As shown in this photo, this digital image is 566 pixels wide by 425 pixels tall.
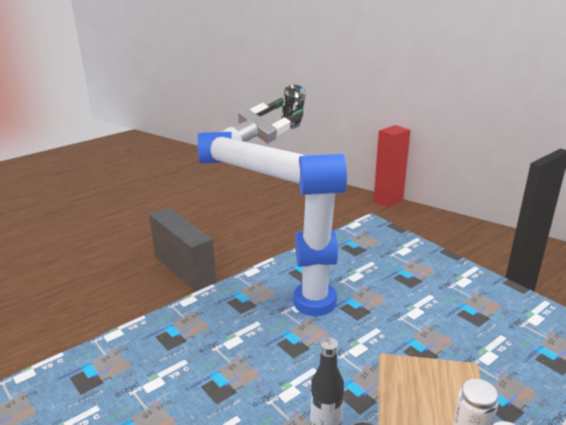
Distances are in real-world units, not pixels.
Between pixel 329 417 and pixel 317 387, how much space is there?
0.225 feet

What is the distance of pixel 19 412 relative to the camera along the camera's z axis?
1112 millimetres

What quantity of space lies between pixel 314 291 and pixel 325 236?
6.64 inches

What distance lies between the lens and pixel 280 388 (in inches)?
45.68

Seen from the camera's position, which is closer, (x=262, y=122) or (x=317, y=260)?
(x=317, y=260)

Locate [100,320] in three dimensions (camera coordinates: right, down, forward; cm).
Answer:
(-92.4, 54.3, 274.7)

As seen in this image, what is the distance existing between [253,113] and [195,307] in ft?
1.93

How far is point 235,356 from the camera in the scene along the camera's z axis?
1247mm

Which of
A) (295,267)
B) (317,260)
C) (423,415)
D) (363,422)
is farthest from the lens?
(295,267)

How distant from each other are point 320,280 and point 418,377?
322 mm

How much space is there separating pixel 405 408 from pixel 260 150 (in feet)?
2.16

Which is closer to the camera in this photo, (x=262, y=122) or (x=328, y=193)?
(x=328, y=193)

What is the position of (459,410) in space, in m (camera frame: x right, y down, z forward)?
(0.332, 0.372, 1.022)

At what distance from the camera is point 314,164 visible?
113.7 centimetres

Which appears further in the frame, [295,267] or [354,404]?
[295,267]

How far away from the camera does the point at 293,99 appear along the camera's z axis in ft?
5.32

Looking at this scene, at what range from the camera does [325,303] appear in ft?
4.46

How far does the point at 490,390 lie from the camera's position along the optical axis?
1.01 meters

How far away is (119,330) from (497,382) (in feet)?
2.88

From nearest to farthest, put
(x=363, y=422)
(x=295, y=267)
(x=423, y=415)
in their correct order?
(x=363, y=422) → (x=423, y=415) → (x=295, y=267)

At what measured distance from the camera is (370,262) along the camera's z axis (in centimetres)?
158.1

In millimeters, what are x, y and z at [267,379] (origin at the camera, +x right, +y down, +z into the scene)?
(-34, 363, 1183)

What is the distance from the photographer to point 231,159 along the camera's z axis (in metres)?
1.40
